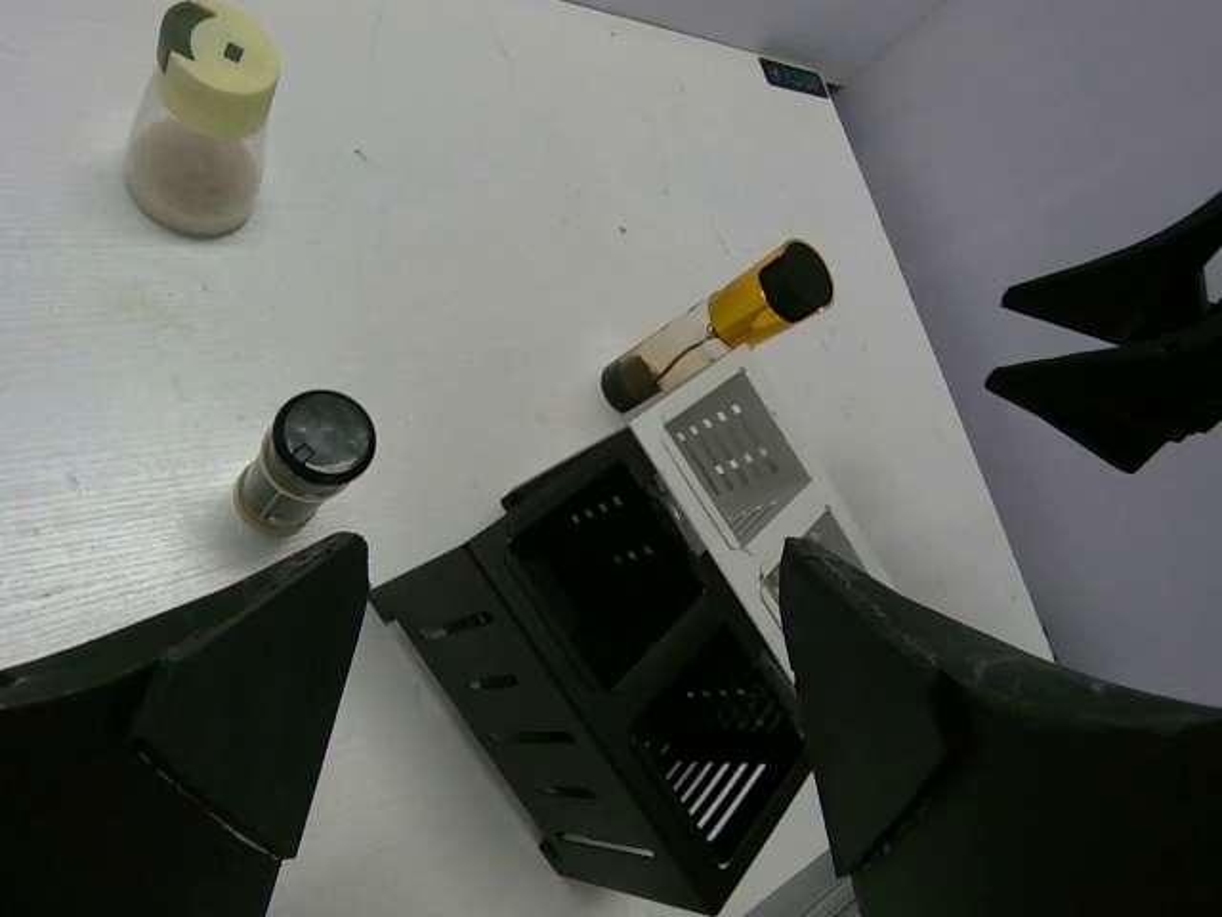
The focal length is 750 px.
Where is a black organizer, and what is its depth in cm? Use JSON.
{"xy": [575, 679], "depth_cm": 30.4}
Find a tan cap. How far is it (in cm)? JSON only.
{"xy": [218, 58], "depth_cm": 32.0}
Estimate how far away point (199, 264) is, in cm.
39.7
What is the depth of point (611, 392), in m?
0.52
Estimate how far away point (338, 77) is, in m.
0.48
